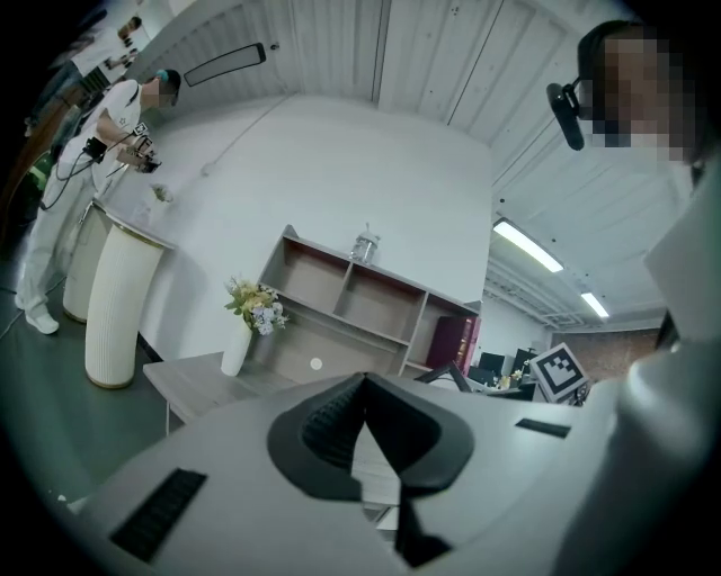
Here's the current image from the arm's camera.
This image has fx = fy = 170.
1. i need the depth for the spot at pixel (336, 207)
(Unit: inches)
32.4 in
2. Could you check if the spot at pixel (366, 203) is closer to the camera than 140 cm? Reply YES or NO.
YES
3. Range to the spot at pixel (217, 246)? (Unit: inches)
29.8 in
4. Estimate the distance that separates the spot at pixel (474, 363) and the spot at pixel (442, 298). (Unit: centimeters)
372.9 cm
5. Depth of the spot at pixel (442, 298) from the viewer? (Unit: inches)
24.9 in
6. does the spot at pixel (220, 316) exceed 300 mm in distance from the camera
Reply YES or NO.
YES
